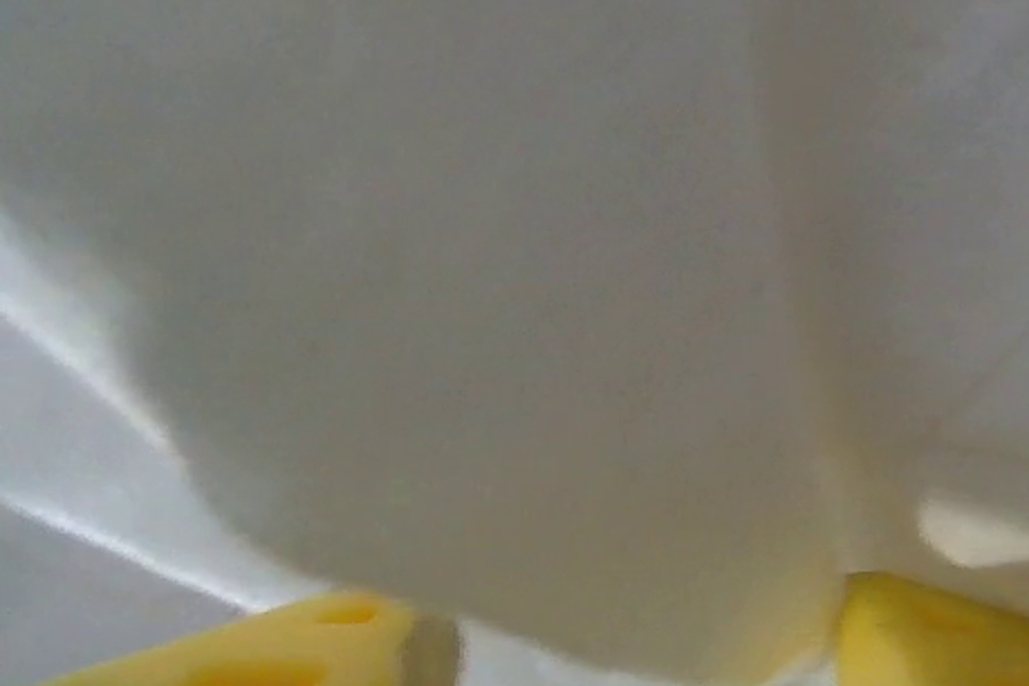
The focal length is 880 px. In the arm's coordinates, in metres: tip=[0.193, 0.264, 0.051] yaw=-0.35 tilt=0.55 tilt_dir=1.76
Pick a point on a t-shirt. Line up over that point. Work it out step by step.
T-shirt: pixel (597, 211)
Spot straight below the gripper: (649, 615)
Gap right in the image ~ -0.005 m
Gap up in the image ~ 0.043 m
Image right, in the arm's axes = (cos(yaw), sin(yaw)) = (cos(-0.35), sin(-0.35)) = (0.939, -0.343)
Image up, in the arm's axes = (-sin(yaw), cos(yaw)) = (0.343, 0.939)
Move = gap right * image right + gap up * image up = -0.005 * (0.939, -0.343) + 0.043 * (0.343, 0.939) = (0.010, 0.042) m
Target = tip + move = (0.193, 0.264) + (0.010, 0.042) = (0.203, 0.306) m
Length of the move = sqrt(0.010**2 + 0.042**2) = 0.043 m
Lined up already (within 0.02 m)? 0.043 >= 0.02, so no
